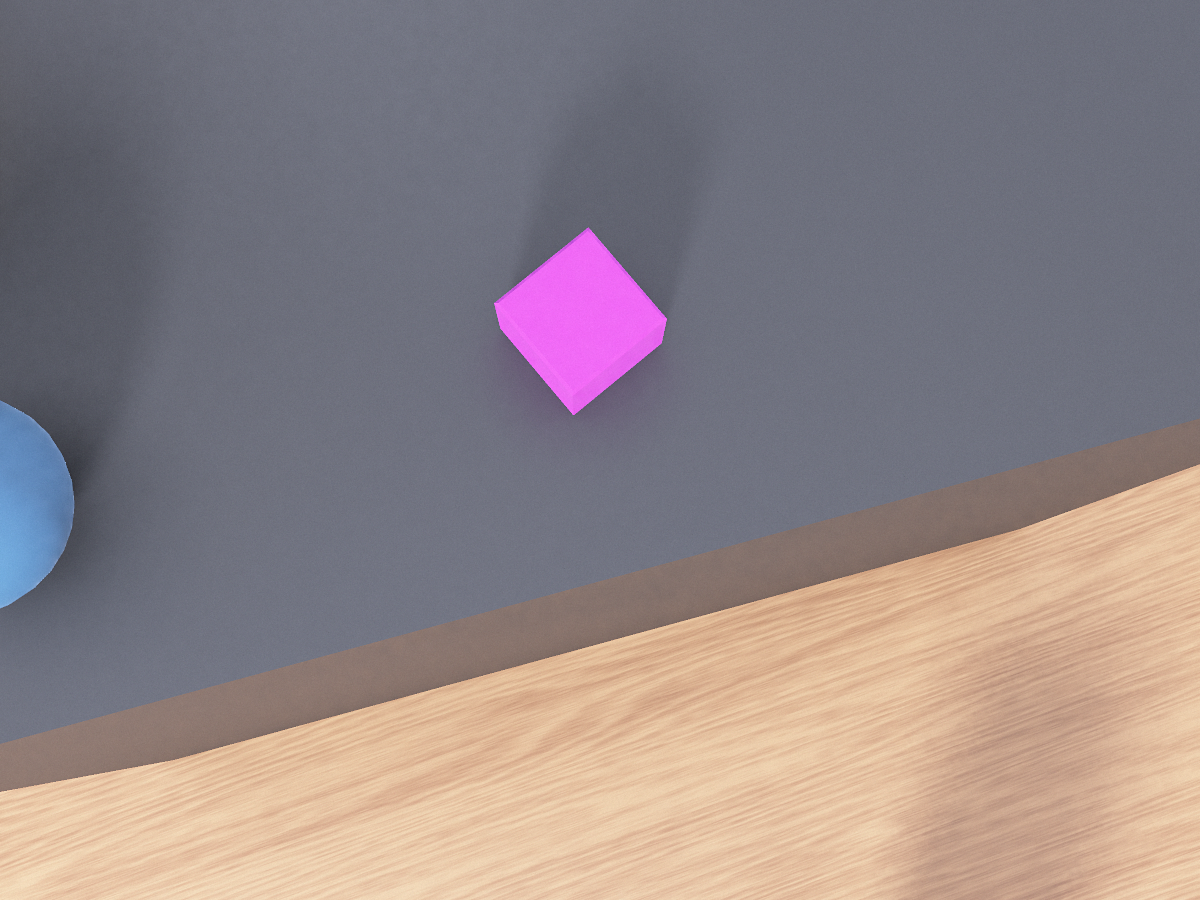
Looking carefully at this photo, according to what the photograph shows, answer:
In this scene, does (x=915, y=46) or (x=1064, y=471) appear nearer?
(x=915, y=46)

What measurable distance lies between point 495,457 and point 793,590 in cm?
51.5

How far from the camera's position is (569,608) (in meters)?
0.371

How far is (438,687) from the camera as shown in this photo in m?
0.795

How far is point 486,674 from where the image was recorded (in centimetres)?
79.8

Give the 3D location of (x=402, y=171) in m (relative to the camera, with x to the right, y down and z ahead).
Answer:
(-0.039, -0.054, 0.312)

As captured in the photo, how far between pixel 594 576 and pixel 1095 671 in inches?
22.45

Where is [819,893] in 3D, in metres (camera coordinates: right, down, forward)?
(0.108, 0.219, 0.789)

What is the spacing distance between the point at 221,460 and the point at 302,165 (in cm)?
6.0

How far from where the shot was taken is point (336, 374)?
1.005ft

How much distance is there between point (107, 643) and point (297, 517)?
0.138ft

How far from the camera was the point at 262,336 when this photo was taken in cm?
30.7

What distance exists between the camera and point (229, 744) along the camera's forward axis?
789 millimetres

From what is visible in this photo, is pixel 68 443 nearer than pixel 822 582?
Yes

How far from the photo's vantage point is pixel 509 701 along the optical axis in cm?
80.2

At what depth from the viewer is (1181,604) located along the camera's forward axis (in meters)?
0.811

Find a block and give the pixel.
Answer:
(580, 321)

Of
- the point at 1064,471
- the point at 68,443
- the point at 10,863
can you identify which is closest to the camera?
the point at 68,443
